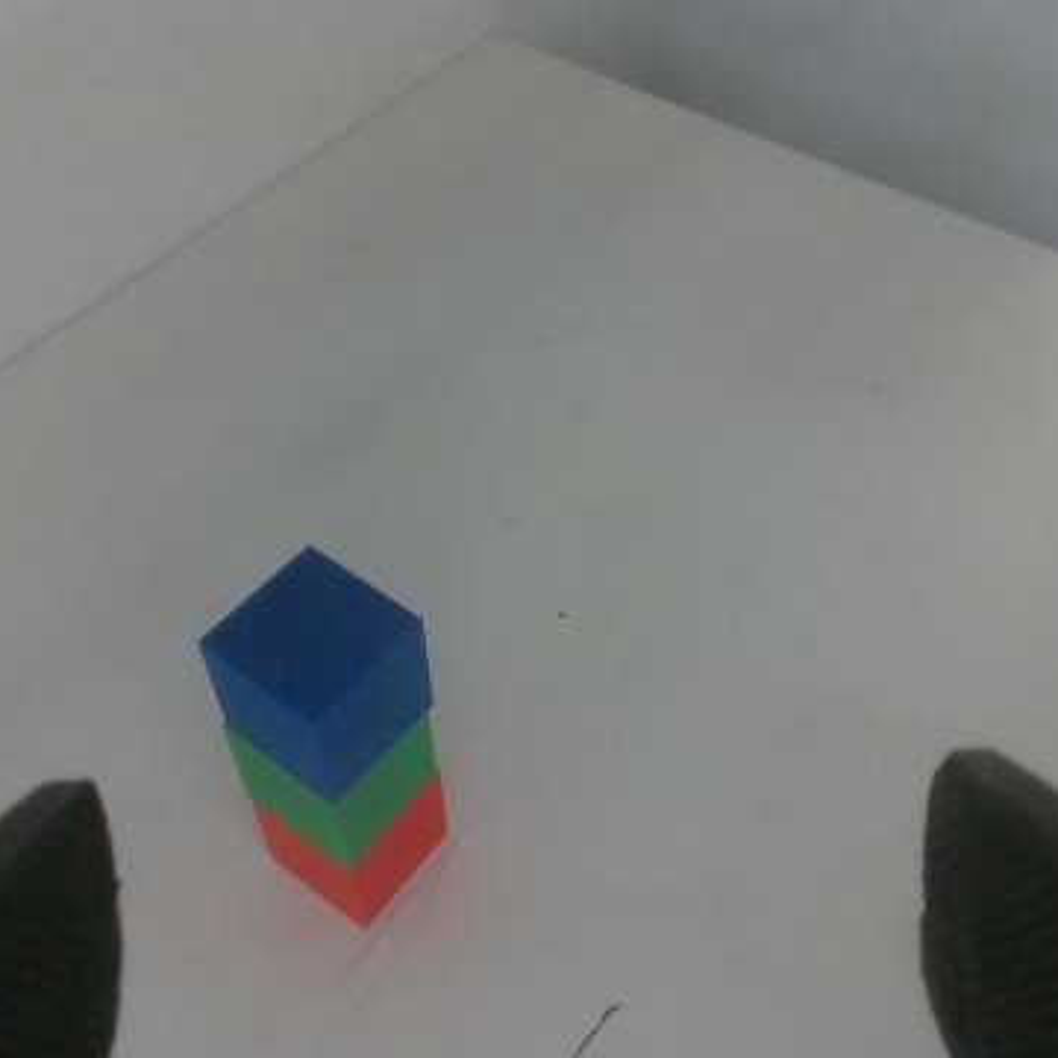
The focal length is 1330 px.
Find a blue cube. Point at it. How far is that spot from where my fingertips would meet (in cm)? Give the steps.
Where the fingertips would meet: at (531, 876), depth: about 11.9 cm
Blue cube: at (315, 656), depth: about 40.2 cm
Ahead = object depth - fingertip depth = 40.2 - 11.9 = 28.3 cm
Right of the fingertips: about -5.6 cm
Down from the fingertips: about 0.7 cm
Distance = sqrt(ahead^2 + right^2 + down^2) = sqrt(28.3^2 + (-5.6)^2 + 0.7^2) = 28.9 cm
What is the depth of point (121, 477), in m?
0.707
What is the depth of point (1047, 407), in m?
0.666
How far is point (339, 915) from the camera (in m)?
0.523
